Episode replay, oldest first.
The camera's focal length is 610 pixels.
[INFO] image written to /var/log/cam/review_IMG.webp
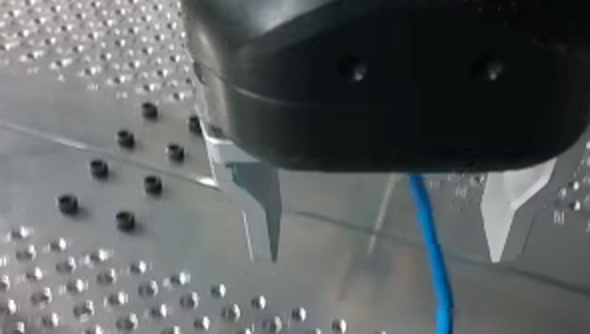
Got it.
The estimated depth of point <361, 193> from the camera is 0.354 m.
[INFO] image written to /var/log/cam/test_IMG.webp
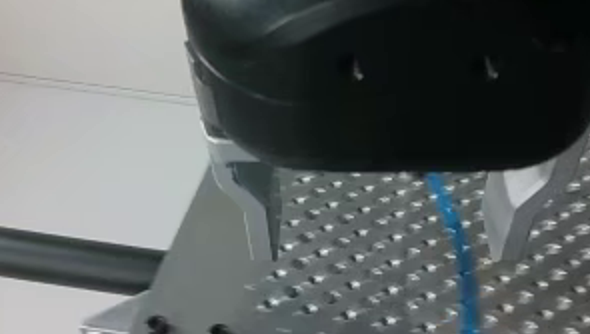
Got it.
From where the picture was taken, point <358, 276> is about 0.324 m away.
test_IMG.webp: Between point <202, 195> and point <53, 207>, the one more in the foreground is point <202, 195>.
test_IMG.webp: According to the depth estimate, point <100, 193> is 1.377 m from the camera.
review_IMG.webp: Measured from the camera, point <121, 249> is 0.303 m away.
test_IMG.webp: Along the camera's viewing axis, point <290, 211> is 0.364 m out.
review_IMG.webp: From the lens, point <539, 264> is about 0.325 m away.
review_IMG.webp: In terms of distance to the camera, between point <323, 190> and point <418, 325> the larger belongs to point <323, 190>.
